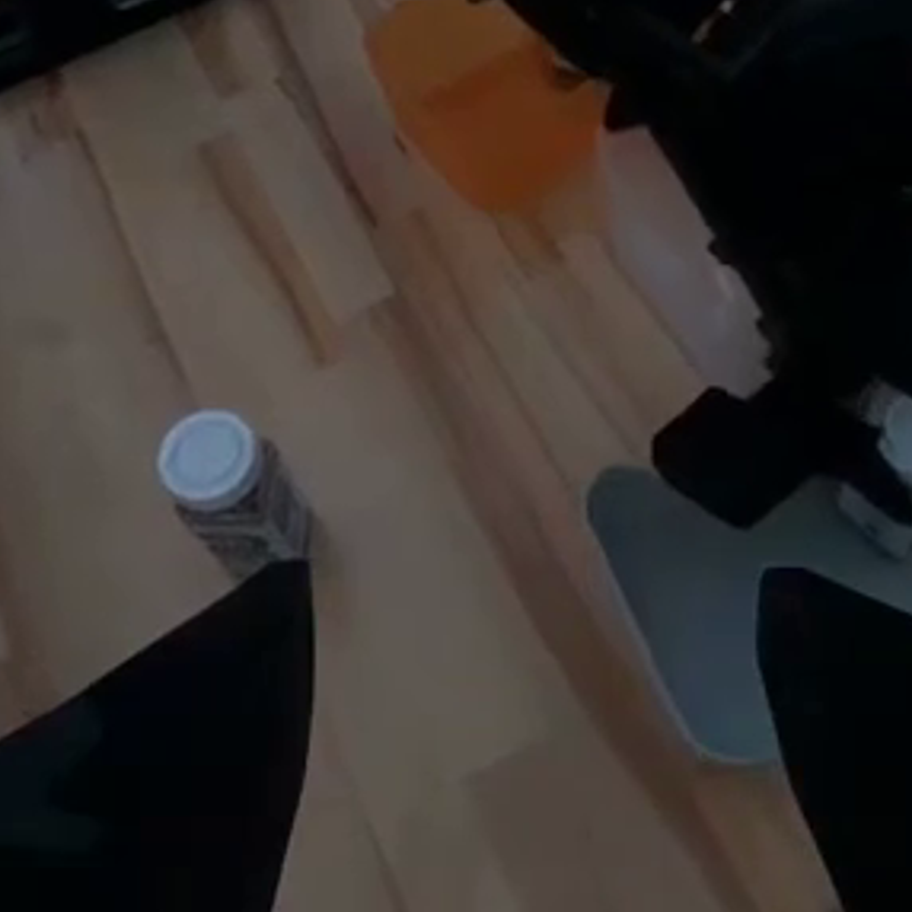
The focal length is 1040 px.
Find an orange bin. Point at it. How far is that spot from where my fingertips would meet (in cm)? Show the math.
Where the fingertips would meet: pixel (558, 606), depth ≈ 10.9 cm
Orange bin: pixel (499, 113), depth ≈ 66.9 cm
Ahead = object depth - fingertip depth = 66.9 - 10.9 = 56.0 cm
Right of the fingertips ≈ 1.6 cm
Down from the fingertips ≈ -22.2 cm
Total distance = √(ahead² + right² + down²) = √(56.0² + 1.6² + (-22.2)²) = 60.3 cm
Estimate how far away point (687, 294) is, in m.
0.598
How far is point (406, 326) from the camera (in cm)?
61.0
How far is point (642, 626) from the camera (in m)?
0.506
